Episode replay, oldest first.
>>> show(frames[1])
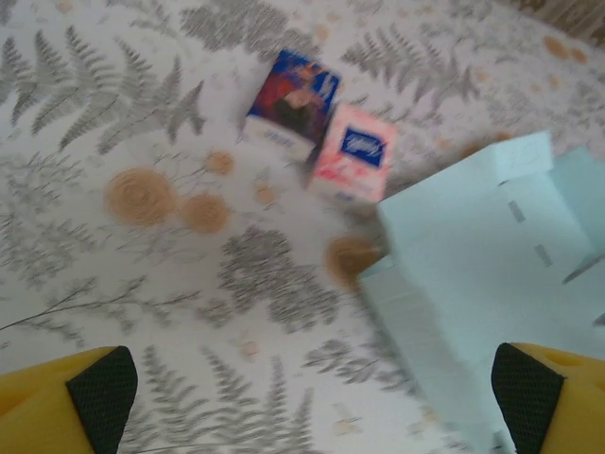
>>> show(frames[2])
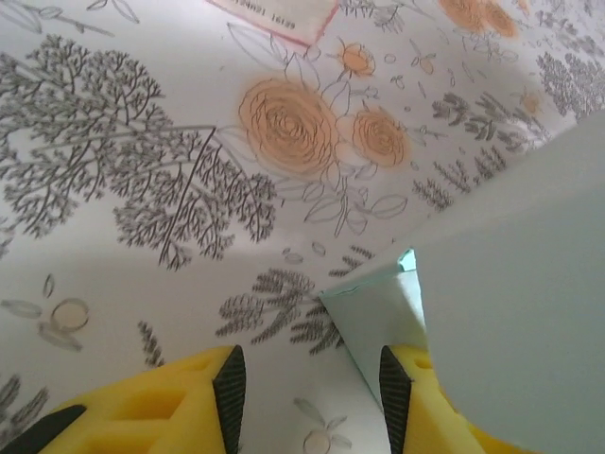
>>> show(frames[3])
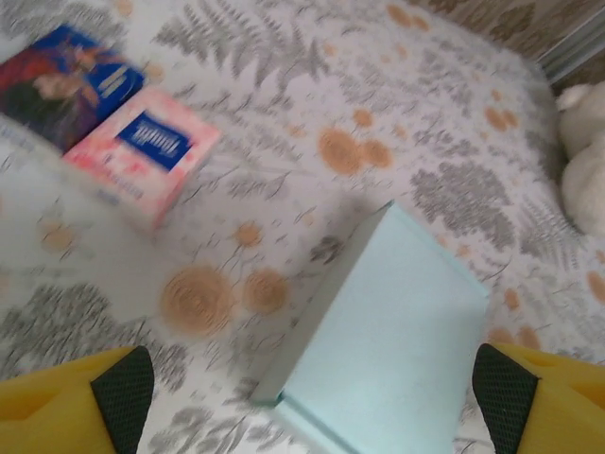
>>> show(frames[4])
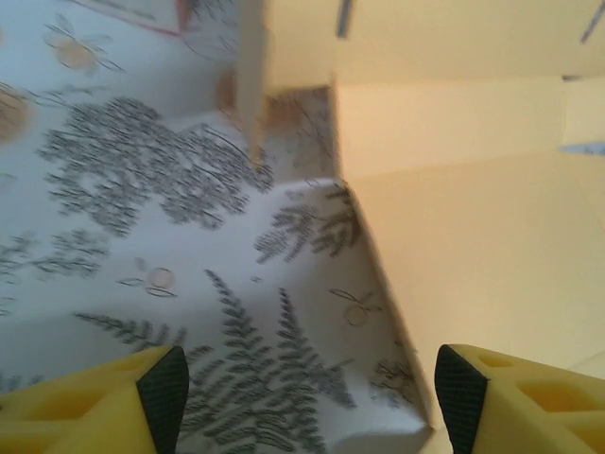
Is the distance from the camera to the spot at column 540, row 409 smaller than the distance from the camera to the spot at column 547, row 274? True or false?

true

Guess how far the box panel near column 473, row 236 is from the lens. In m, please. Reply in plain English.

0.166 m, roughly.

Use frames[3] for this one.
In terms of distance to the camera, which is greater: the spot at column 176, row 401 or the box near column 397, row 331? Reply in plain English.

The box near column 397, row 331, it's more distant.

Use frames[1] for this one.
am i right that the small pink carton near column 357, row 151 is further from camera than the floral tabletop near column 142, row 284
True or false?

true

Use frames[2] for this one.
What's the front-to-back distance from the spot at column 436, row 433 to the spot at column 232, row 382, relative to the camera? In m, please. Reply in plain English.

Around 0.025 m, I think.

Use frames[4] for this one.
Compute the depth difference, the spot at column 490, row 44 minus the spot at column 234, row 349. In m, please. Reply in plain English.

Looks like 0.037 m.

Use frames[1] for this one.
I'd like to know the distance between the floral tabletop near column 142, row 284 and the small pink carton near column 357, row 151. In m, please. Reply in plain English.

Somewhere around 0.166 m.

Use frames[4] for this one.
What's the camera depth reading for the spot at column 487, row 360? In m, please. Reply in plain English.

I'd say 0.079 m.

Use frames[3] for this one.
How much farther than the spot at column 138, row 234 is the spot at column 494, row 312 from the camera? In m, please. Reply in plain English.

Something like 0.119 m.

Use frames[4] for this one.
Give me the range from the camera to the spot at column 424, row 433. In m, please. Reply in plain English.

The spot at column 424, row 433 sits about 0.134 m away.

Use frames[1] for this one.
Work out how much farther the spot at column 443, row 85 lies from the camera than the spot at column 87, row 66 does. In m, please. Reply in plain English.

Roughly 0.116 m farther from the camera.

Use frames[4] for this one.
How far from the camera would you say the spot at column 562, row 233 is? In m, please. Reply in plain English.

The spot at column 562, row 233 sits about 0.183 m away.

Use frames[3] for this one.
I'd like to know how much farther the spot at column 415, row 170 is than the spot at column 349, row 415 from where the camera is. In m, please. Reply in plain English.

Something like 0.171 m.

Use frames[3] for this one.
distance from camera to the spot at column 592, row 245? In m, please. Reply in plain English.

It's about 0.467 m away.

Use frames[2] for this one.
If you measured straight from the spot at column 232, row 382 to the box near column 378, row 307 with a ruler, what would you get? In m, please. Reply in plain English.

My estimate is 0.039 m.

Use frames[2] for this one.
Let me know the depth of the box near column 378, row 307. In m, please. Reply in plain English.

Roughly 0.093 m from the viewpoint.

